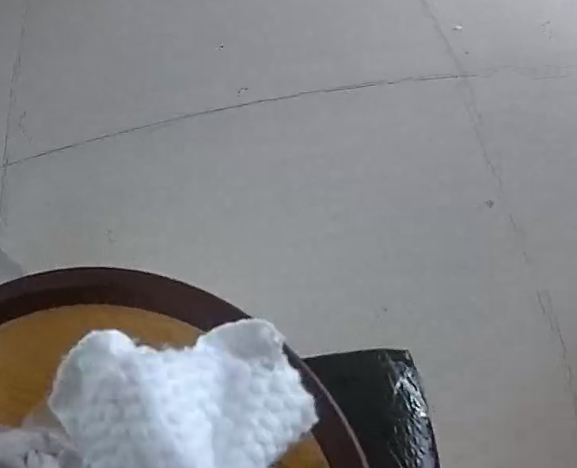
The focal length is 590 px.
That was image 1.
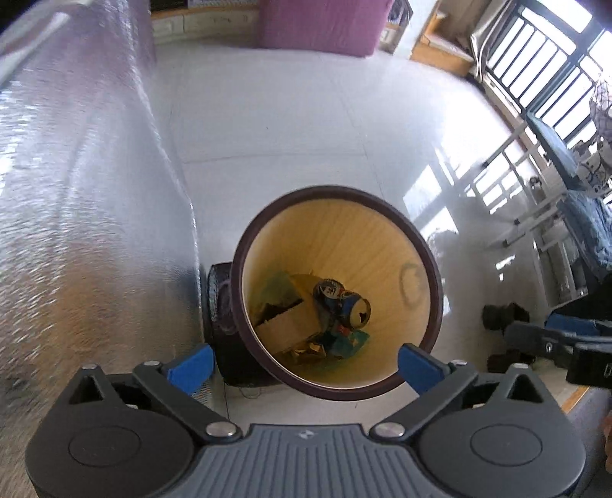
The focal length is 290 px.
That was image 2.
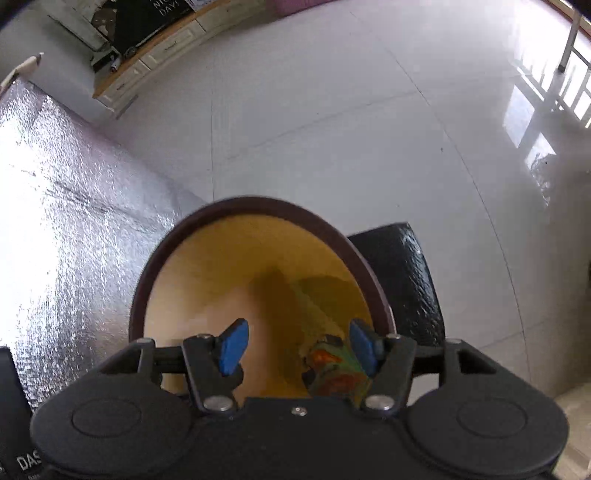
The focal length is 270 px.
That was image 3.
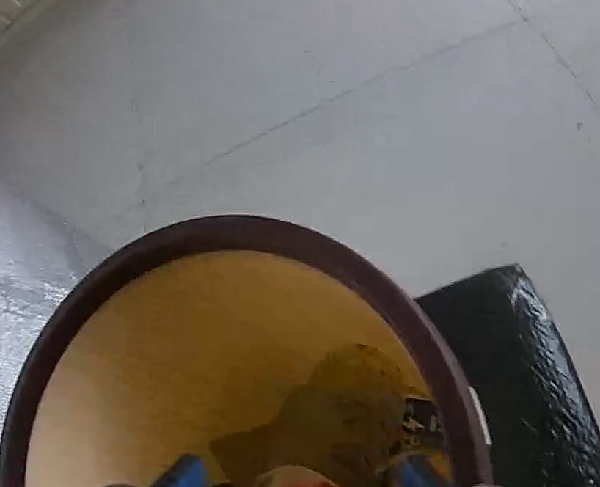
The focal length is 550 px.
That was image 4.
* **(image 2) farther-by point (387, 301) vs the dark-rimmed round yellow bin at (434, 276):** 3.4 inches
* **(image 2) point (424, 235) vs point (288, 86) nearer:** Point (424, 235)
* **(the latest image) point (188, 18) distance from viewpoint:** 49.0 inches
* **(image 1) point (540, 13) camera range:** 39.4 inches
